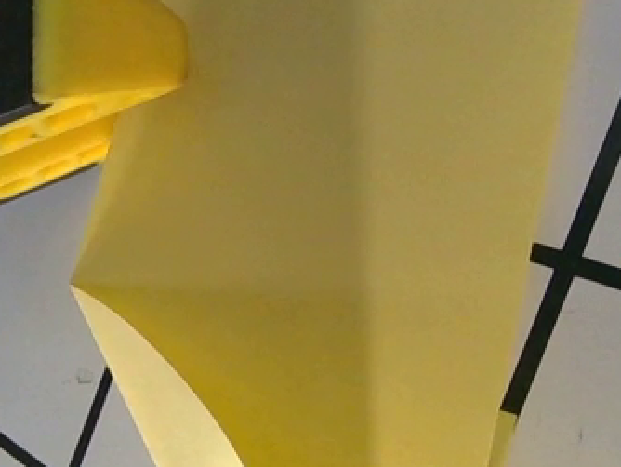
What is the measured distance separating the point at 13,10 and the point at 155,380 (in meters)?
0.081

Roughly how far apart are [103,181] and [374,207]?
6.8cm

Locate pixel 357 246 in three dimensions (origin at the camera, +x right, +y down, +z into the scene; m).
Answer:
(0.010, 0.003, 0.156)

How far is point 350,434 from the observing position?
0.481ft

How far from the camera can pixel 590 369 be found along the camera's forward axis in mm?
142

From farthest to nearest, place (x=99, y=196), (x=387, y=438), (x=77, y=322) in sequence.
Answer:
(x=77, y=322) > (x=99, y=196) > (x=387, y=438)

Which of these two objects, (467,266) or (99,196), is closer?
(467,266)

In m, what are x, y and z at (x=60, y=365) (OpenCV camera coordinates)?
(-0.072, 0.038, 0.204)

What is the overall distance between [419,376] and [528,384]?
0.021m

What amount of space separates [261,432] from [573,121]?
0.089 metres

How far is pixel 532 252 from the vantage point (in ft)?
0.497

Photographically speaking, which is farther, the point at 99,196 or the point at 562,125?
the point at 99,196

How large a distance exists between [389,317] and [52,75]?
81 mm

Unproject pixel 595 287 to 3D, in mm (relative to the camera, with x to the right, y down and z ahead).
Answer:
(54, 10, 145)

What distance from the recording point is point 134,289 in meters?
0.165

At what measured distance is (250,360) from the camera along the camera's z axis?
0.505 feet

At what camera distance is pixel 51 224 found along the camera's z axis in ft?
0.710

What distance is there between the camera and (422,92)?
161 mm

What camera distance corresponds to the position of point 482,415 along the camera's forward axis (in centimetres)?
14.6

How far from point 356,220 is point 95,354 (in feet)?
0.290

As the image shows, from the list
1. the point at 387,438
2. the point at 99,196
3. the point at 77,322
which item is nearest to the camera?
the point at 387,438

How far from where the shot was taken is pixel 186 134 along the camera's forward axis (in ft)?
0.572
